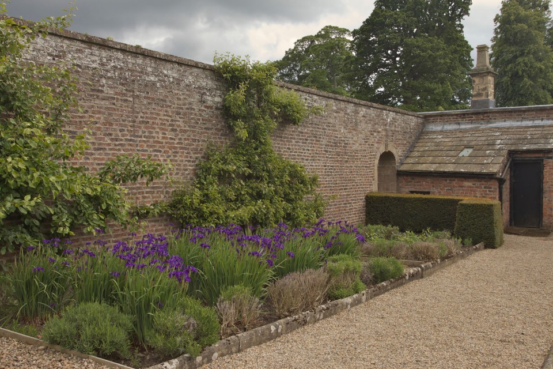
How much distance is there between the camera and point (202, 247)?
17.3ft

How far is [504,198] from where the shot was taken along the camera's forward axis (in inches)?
522

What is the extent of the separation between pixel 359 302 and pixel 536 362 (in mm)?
2143

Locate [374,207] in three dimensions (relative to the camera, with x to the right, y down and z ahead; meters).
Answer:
(2.74, 0.63, 12.82)

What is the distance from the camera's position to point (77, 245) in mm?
6383

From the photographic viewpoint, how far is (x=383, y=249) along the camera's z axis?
27.7ft

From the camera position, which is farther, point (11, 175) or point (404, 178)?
point (404, 178)

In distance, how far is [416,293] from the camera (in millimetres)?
6383

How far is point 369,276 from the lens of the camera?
658 centimetres

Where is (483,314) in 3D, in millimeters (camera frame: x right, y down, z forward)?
(2443, 1532, 5430)

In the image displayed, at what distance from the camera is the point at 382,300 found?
5.96 metres

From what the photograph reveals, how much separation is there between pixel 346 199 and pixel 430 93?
14167 millimetres

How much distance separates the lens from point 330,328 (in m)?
4.85

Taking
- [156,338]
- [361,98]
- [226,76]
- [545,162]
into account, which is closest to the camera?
[156,338]

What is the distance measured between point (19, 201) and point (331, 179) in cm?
788

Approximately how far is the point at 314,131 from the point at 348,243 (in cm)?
441

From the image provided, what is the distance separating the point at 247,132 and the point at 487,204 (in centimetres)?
547

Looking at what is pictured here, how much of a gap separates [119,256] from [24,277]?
0.87m

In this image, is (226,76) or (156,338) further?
(226,76)

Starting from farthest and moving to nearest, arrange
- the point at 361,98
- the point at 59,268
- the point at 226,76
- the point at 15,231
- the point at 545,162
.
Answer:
the point at 361,98, the point at 545,162, the point at 226,76, the point at 15,231, the point at 59,268

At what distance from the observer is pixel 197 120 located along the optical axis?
26.5 ft

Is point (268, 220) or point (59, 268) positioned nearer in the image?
point (59, 268)

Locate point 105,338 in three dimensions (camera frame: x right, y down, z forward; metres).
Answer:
(-1.34, 1.20, 3.61)
